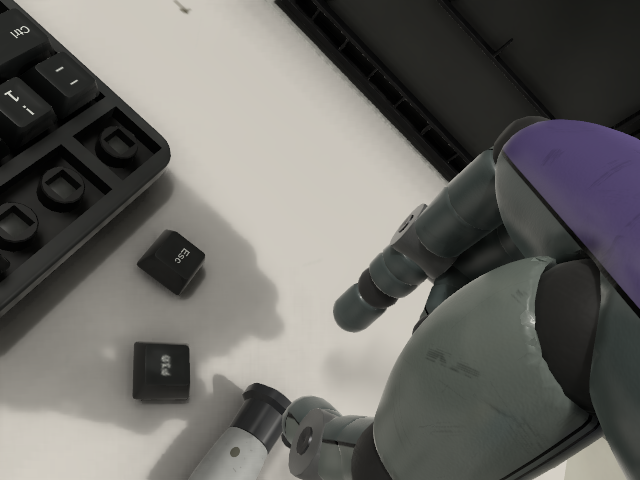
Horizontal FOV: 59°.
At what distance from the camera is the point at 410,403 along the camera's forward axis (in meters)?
0.09

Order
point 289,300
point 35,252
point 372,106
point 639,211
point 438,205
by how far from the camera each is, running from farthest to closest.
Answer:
point 372,106 > point 289,300 > point 35,252 > point 438,205 > point 639,211

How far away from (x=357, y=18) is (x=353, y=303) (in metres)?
0.17

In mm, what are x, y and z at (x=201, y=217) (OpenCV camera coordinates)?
(-45, -9, 215)

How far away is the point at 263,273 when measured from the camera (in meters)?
0.22

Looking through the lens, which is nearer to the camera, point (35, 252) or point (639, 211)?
point (639, 211)

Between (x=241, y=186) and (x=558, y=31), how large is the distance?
0.15 metres

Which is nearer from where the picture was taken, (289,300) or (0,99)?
(0,99)

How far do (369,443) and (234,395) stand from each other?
3.77 inches

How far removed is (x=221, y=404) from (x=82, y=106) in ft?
0.37

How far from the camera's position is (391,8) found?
0.893ft

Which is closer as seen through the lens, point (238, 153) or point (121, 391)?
point (121, 391)

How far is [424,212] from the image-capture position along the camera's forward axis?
0.15 m

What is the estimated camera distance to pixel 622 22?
0.757 feet

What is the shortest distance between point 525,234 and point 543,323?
25 millimetres

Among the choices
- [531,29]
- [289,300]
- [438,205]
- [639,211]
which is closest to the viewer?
[639,211]

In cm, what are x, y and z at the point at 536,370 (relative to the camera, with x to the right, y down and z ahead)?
(3.0, 1.8, 7.7)

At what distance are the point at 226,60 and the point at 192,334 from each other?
130 millimetres

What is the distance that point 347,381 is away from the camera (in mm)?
220

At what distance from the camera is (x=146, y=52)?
0.23 metres

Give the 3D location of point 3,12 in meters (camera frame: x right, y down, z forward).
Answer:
(-0.107, -0.077, 0.191)

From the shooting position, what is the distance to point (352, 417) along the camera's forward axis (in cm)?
12.9

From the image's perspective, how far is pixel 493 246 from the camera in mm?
151
